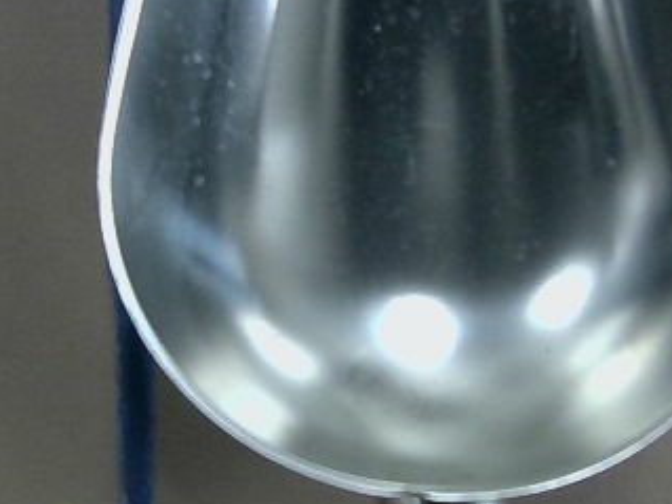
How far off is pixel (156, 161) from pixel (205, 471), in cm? 6.6 cm.
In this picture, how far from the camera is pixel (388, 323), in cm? 15.1 cm.
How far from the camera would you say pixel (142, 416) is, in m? 0.184 m.
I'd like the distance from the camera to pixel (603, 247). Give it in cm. 15.3 cm.
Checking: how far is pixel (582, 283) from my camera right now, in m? 0.151 m.
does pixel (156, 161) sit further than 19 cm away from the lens No.
